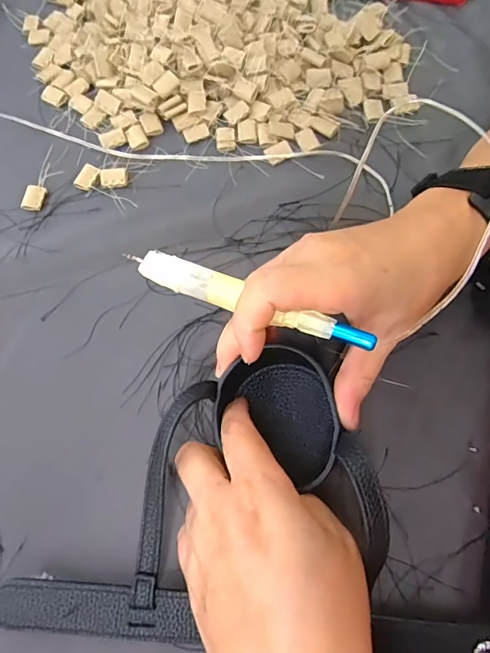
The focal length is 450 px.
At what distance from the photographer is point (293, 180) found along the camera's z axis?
340mm

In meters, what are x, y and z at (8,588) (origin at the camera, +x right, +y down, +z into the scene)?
(-0.127, 0.140, 0.239)

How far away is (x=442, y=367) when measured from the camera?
29.5cm

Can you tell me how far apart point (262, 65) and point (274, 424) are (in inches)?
11.07

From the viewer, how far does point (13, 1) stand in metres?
0.425

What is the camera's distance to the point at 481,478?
0.856 ft

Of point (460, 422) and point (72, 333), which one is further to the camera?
point (72, 333)

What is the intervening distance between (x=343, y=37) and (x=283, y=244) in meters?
0.194

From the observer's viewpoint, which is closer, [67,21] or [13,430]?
[13,430]

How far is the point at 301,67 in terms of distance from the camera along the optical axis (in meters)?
0.364

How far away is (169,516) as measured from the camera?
0.857 feet

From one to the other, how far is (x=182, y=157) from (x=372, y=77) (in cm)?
16.8

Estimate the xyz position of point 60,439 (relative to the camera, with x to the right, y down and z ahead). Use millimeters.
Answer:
(-119, 73, 287)

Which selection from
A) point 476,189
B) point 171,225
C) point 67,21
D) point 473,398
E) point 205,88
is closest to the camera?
point 476,189

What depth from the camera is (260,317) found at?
0.696ft

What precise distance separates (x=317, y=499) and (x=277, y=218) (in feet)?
0.642

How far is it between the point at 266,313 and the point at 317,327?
0.097ft

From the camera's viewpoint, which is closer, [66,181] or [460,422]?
[460,422]

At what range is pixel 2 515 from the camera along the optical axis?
0.272 meters

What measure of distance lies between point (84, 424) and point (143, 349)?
6.1 centimetres

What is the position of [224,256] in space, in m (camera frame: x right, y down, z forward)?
(-0.015, -0.051, 0.322)

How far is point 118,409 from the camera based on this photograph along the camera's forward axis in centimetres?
29.1

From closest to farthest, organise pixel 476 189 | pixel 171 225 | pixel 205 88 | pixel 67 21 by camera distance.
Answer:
pixel 476 189 → pixel 171 225 → pixel 205 88 → pixel 67 21
